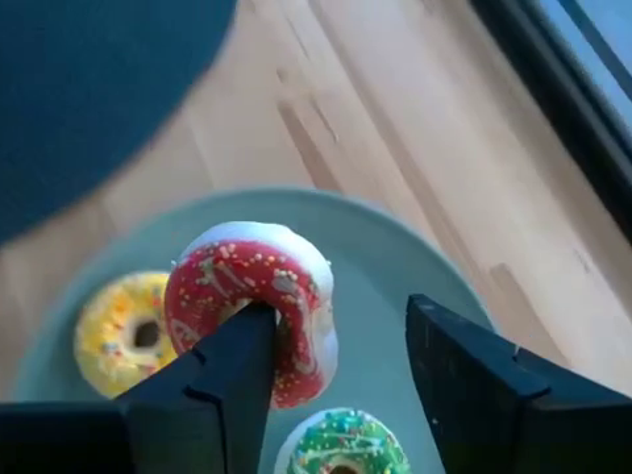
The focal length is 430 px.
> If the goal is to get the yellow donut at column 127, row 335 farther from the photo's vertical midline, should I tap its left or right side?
Right
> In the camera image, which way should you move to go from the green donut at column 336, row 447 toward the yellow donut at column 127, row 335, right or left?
Left
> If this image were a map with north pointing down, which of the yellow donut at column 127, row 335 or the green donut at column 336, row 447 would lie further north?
The green donut
